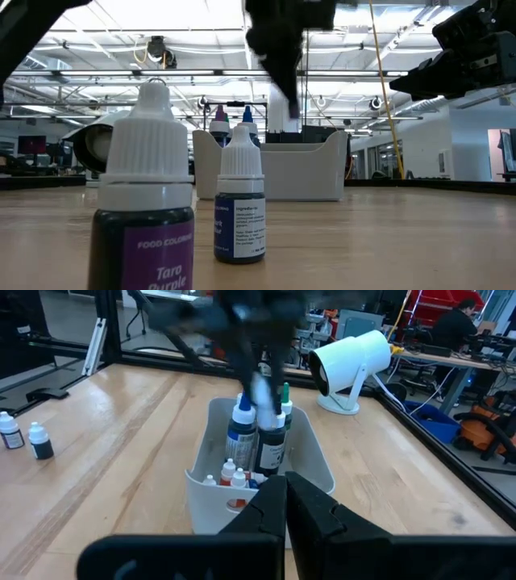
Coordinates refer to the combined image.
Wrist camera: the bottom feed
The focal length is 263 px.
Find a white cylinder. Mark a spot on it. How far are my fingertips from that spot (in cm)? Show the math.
Where the fingertips would meet: at (284, 480), depth ≈ 10.9 cm
White cylinder: at (353, 363), depth ≈ 54.4 cm
Forward = object depth − fingertip depth = 54.4 − 10.9 = 43.5 cm
Right of the fingertips ≈ 18.5 cm
Down from the fingertips ≈ -17.1 cm
Straight-line distance = √(forward² + right² + down²) = √(43.5² + 18.5² + (-17.1)²) = 50.3 cm
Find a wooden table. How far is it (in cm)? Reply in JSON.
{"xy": [105, 451], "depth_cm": 36.5}
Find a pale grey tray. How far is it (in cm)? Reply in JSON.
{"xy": [208, 497], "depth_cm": 22.7}
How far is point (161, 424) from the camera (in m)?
0.45
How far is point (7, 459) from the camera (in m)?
0.32
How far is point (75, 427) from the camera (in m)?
0.40
